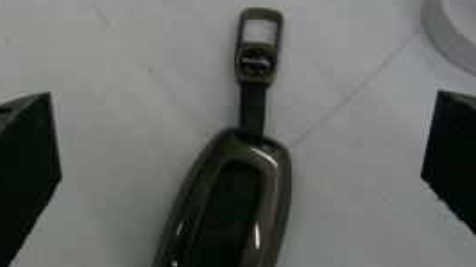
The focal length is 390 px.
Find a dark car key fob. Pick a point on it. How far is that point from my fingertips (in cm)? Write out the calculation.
Where the fingertips would meet: pixel (228, 113), depth ≈ 11.2 cm
Dark car key fob: pixel (226, 226), depth ≈ 13.9 cm
Ahead = object depth - fingertip depth = 13.9 - 11.2 = 2.7 cm
Right of the fingertips ≈ 0.1 cm
Down from the fingertips ≈ 4.2 cm
Straight-line distance = √(ahead² + right² + down²) = √(2.7² + 0.1² + 4.2²) = 5.0 cm
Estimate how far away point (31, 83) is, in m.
0.185
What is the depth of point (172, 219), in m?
0.142
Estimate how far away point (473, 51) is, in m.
0.167
